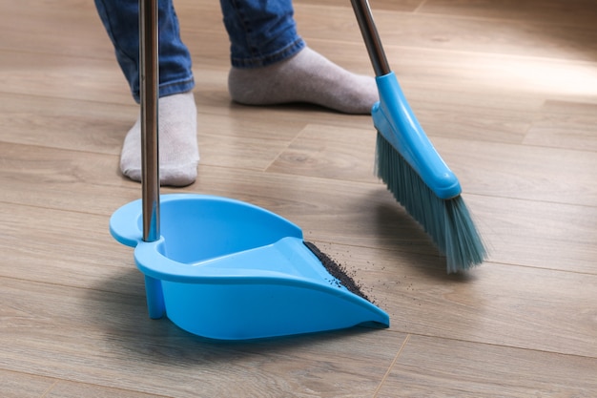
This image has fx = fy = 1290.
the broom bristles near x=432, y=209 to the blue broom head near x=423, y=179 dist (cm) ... 4
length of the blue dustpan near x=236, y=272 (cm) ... 32
